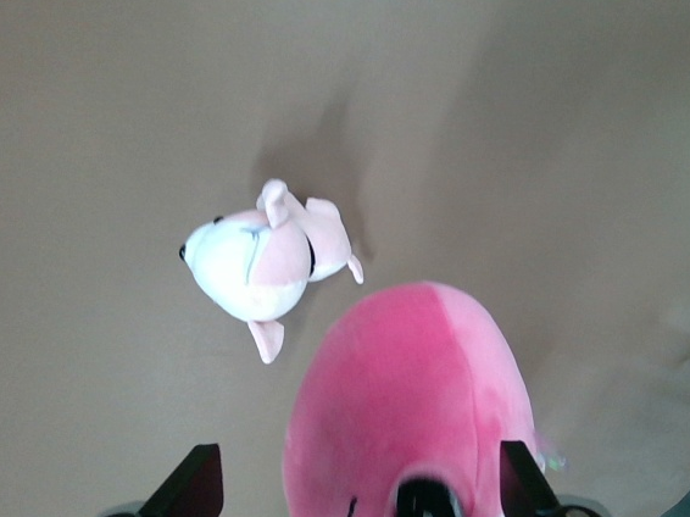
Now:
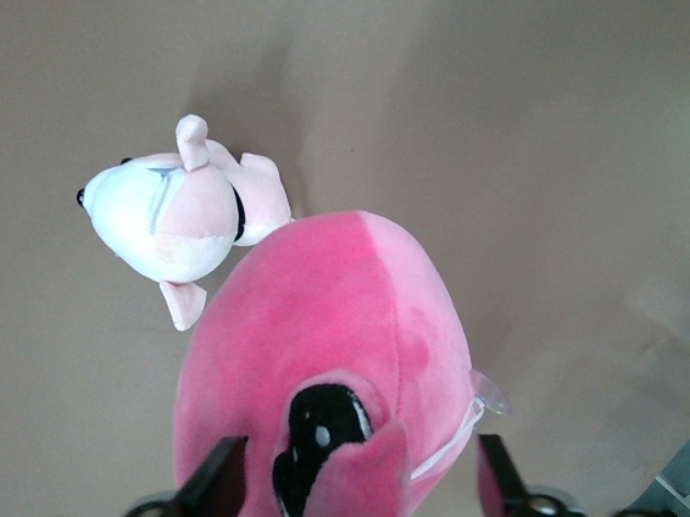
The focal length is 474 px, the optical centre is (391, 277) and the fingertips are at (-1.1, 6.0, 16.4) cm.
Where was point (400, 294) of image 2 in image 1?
[476, 377]
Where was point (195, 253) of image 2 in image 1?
[280, 297]
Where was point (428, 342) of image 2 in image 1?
[500, 417]
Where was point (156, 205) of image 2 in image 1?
[249, 260]
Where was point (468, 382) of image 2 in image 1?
[532, 442]
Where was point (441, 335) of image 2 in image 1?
[510, 407]
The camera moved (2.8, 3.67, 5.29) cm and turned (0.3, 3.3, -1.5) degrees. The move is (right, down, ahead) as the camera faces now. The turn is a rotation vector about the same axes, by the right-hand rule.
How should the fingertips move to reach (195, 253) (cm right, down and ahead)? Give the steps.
Same point in image 1: (280, 297)
Lens distortion: small
Corrected for the turn = (280, 297) rotated by (-0.3, -3.3, 1.5) degrees = (250, 296)
Shift in x = 250 − 195 = 55 px
Pixels from centre = 250 − 391 = -141 px
Depth = (focal length × move right − pixels from centre × move ahead) ÷ shift = (474 × 2.8 − (-141) × 5.29) ÷ 55 = (1327.2 − (-745.89)) ÷ 55 = 2073.09 ÷ 55 = 37.7 cm
Right of the camera ≈ -15.8 cm
Down from the camera ≈ -2.0 cm
From the fingertips = (right, down, depth) − fingertips = (-15.8, -2.0, 37.7) − (-1.1, 6.0, 16.4) = (-14.7, -8.0, 21.3) cm
If I closed now, would that point be between the fingertips? no
